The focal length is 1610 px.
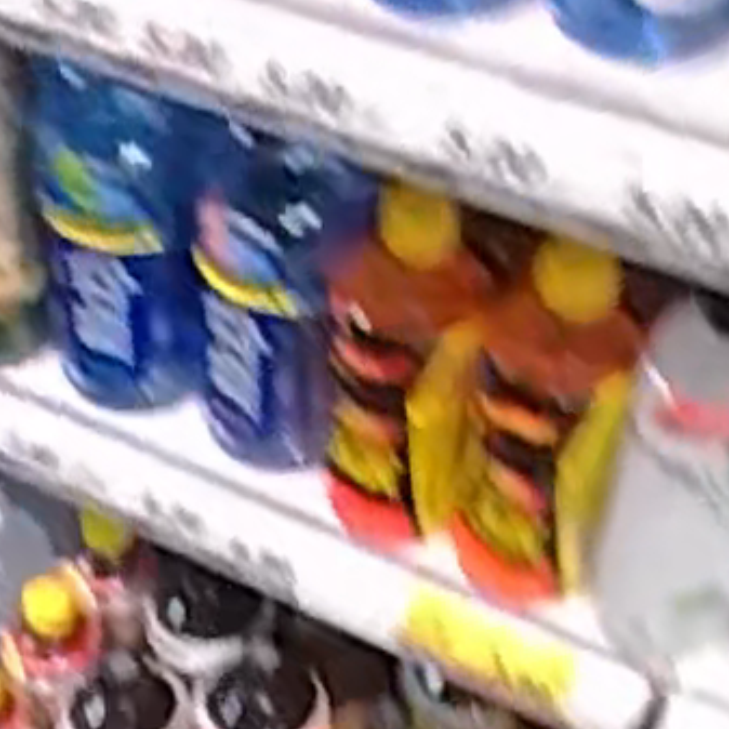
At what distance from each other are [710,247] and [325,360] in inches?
9.68

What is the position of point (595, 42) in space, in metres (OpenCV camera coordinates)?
(0.082, -0.115, 0.609)

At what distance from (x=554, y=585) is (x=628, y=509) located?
0.267 feet

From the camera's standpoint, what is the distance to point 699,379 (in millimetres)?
689

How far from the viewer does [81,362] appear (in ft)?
2.743

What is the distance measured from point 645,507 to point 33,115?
0.329 m

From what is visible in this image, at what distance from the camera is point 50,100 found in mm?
748

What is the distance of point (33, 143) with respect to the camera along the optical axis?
74.3 centimetres

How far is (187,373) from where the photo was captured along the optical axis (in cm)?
83.7

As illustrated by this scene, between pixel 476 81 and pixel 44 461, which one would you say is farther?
pixel 44 461

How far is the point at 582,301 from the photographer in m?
0.684

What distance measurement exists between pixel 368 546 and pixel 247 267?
15.9 centimetres

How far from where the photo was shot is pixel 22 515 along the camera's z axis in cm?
104.3

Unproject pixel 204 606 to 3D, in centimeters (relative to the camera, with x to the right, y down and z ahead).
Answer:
(-10.4, 15.8, 104.4)

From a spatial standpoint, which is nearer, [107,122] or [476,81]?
[476,81]

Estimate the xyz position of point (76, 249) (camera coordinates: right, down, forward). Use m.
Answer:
(-0.138, -0.055, 0.774)

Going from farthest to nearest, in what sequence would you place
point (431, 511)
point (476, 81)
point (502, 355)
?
point (431, 511) → point (502, 355) → point (476, 81)

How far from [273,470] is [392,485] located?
0.261 ft

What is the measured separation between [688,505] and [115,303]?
0.969ft

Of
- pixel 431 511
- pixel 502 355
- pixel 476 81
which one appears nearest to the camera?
pixel 476 81

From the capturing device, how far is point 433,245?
27.22 inches

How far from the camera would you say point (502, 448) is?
0.729 m
